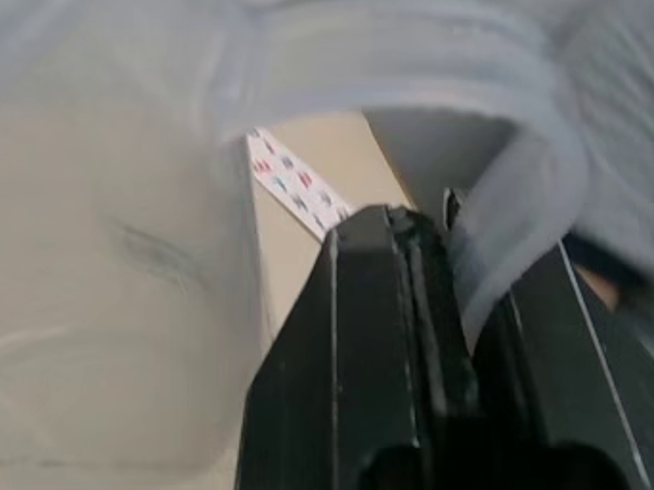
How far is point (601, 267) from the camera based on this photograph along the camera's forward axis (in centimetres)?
57.3

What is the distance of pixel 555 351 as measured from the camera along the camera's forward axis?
6.2cm

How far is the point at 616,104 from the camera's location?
55.9cm

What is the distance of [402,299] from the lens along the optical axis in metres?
0.07

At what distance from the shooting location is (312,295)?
0.226ft

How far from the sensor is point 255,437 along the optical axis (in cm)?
6.0

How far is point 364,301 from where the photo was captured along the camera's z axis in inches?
2.64

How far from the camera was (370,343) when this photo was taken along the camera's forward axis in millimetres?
64
